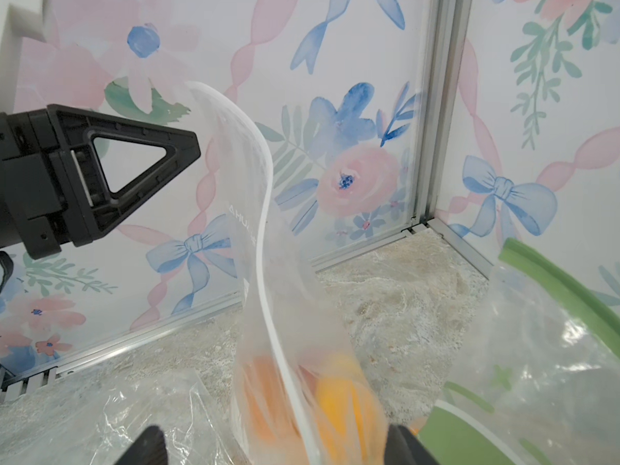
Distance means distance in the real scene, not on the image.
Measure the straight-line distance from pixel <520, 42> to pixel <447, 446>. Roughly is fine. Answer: ~40cm
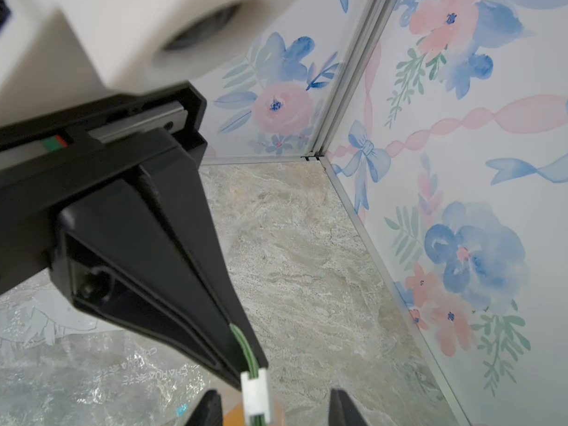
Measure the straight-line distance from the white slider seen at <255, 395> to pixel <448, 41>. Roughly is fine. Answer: ~54cm
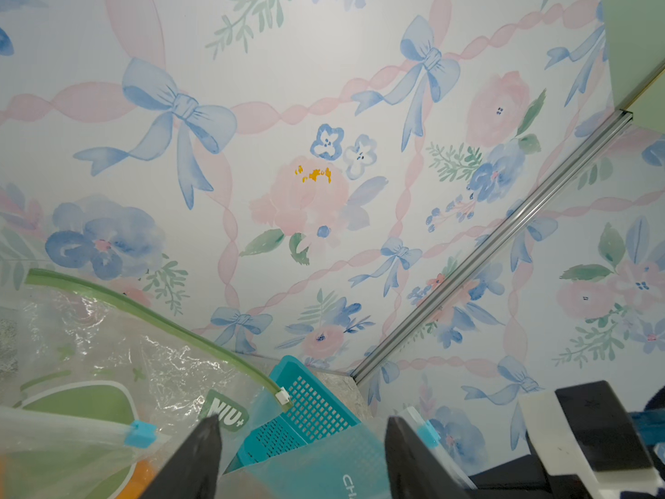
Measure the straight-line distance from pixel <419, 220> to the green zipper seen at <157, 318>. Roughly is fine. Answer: ~61cm
